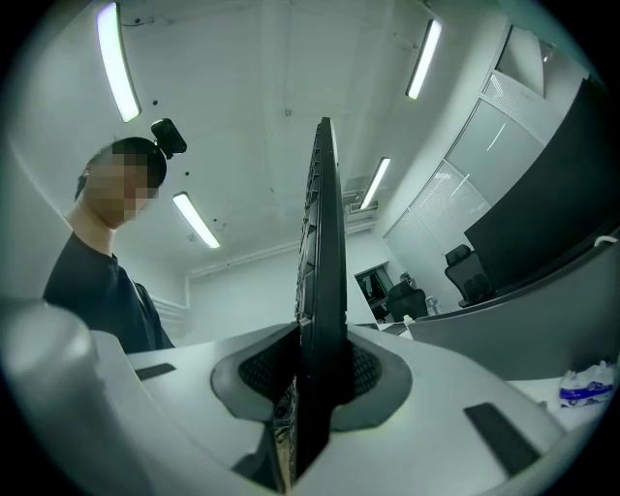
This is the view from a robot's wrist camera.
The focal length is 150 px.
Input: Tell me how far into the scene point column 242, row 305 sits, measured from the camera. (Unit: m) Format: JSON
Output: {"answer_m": 2.43}
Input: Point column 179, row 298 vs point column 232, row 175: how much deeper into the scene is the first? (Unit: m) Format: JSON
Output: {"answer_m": 0.31}
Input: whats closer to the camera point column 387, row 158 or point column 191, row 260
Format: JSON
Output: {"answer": "point column 387, row 158"}
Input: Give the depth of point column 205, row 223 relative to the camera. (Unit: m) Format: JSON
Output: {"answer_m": 1.73}
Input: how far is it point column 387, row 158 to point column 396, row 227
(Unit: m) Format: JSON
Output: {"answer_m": 1.56}
